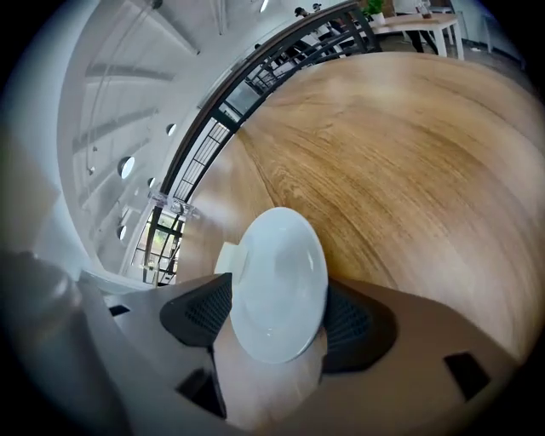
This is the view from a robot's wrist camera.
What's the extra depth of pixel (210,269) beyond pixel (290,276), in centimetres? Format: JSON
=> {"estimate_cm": 12.8}
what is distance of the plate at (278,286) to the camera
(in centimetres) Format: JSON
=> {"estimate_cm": 10.3}
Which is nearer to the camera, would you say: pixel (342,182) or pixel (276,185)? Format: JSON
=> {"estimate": "pixel (342,182)"}
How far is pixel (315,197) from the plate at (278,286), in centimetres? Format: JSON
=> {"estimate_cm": 9.4}
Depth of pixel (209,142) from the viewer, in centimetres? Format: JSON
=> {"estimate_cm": 477.4}
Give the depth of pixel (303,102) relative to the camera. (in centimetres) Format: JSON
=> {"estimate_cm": 23.9}
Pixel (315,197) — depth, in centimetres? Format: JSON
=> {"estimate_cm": 13.1}
